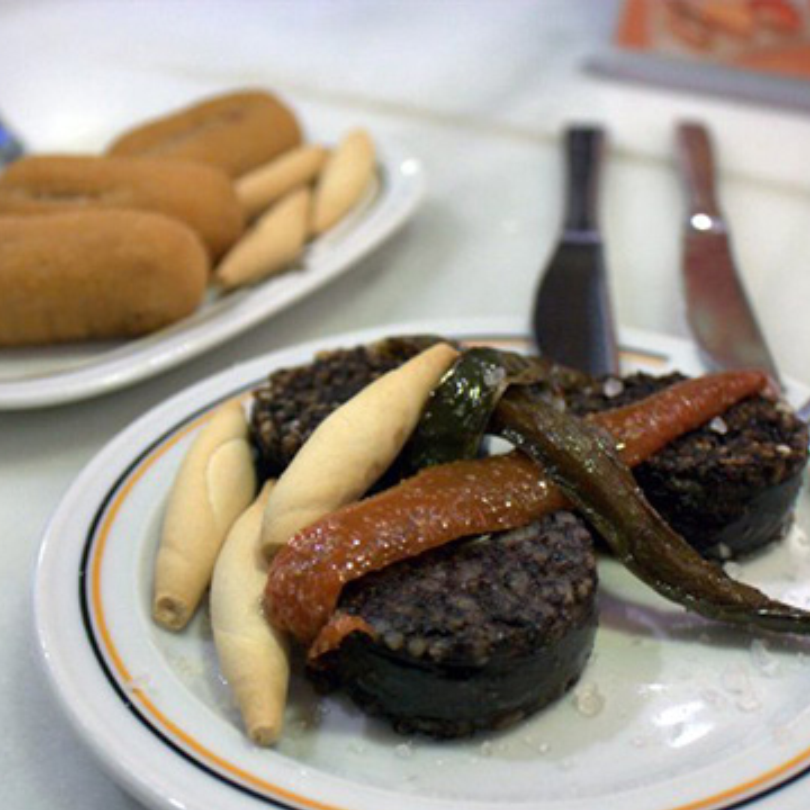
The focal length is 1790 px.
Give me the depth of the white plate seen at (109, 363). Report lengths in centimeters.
48.6 centimetres

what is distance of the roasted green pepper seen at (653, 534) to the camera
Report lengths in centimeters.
39.0 centimetres

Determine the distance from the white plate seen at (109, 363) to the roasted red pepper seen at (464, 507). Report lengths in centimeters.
14.4 centimetres

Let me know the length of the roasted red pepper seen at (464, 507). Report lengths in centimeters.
11.5 centimetres

